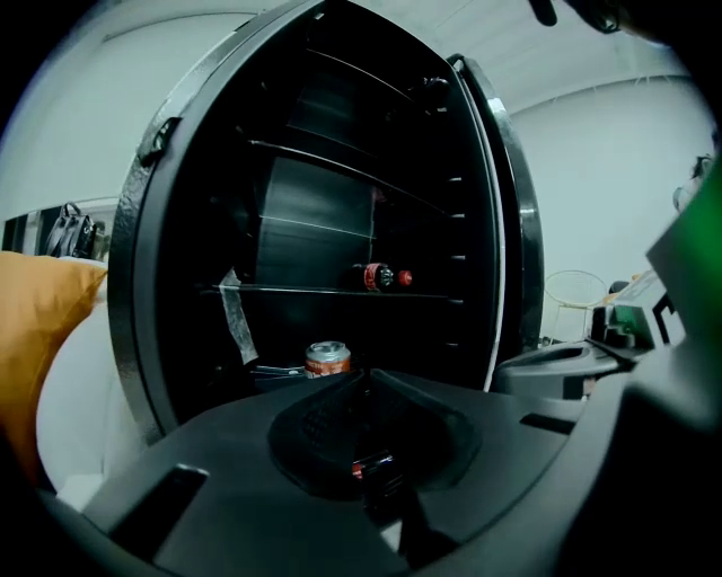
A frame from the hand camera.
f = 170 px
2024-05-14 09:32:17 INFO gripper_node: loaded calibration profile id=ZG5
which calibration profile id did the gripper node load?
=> The gripper node loaded calibration profile ZG5.
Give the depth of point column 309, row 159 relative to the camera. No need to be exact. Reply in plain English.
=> Point column 309, row 159 has a depth from the camera of 6 inches.
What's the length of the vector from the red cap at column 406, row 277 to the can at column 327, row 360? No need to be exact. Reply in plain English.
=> The direct distance between the red cap at column 406, row 277 and the can at column 327, row 360 works out to 8 inches.
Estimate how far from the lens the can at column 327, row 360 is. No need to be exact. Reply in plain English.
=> The camera's distance to the can at column 327, row 360 comes out to 8 inches.
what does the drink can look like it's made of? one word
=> Metal
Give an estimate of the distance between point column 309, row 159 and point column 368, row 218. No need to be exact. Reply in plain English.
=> Between point column 309, row 159 and point column 368, row 218, the distance is 12 inches.
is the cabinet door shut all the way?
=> No, the cabinet is open and its shelves are visible.
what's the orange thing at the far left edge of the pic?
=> a cushion or pillow
